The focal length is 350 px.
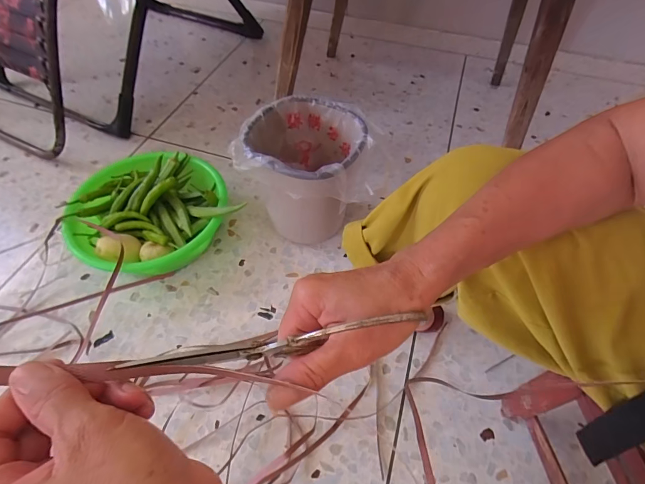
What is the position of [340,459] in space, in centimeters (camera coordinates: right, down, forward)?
(3.0, 37.2, 60.6)

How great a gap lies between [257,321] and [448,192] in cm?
51.2

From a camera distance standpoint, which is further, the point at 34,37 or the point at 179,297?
the point at 34,37

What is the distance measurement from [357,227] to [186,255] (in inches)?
16.64

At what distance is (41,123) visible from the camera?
1.104 metres

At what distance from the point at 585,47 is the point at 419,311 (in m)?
1.667

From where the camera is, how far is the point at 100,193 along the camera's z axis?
80.1 cm

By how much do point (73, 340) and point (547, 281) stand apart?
815 mm

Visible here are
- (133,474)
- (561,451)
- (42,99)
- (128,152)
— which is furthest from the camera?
(42,99)

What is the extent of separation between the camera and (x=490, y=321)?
0.414m

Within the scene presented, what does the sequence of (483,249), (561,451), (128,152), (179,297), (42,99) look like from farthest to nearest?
(42,99) → (128,152) → (179,297) → (561,451) → (483,249)

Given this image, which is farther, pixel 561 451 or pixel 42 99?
pixel 42 99

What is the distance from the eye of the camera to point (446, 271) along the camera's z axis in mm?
232

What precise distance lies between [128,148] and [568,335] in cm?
114.3

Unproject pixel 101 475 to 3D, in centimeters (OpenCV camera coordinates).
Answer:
(-8.4, 8.9, 13.5)

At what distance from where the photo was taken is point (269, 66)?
136.6 centimetres

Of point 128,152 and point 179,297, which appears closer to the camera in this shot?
point 179,297

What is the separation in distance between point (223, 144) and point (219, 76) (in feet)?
1.326

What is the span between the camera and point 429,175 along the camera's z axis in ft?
1.198

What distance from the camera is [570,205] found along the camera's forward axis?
0.858ft

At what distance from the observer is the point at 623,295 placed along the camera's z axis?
0.311 meters

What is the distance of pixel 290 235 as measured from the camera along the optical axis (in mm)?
827

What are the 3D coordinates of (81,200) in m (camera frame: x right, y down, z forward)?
(-0.536, -0.093, 0.788)
